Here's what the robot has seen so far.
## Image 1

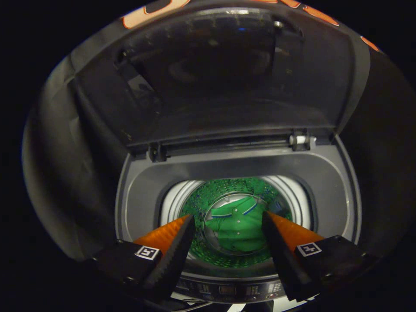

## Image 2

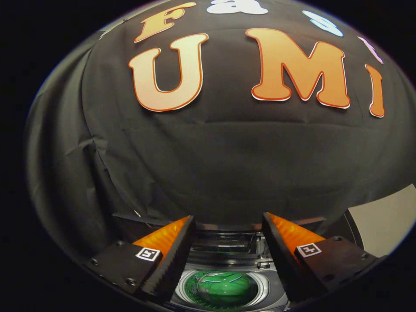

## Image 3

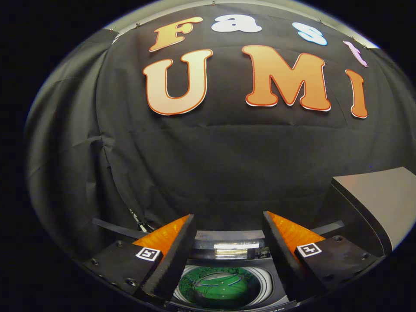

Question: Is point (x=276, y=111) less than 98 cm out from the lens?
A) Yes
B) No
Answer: A

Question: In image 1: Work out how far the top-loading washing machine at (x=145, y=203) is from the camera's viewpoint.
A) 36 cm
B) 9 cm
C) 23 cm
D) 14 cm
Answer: C

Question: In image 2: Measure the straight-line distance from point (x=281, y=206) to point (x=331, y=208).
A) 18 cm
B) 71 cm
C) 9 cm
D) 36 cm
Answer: D

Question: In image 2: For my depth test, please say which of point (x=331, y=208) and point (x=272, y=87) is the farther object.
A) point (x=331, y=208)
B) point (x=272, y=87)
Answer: A

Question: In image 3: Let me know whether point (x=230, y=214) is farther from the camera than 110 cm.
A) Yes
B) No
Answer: B

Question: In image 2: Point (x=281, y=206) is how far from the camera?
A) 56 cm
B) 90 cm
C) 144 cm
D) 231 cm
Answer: A

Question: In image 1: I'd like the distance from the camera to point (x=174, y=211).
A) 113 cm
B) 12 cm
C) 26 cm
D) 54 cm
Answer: C

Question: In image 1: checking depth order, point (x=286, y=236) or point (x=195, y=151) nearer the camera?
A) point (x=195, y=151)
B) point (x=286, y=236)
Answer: B

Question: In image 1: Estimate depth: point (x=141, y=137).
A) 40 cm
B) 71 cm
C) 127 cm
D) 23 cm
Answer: D

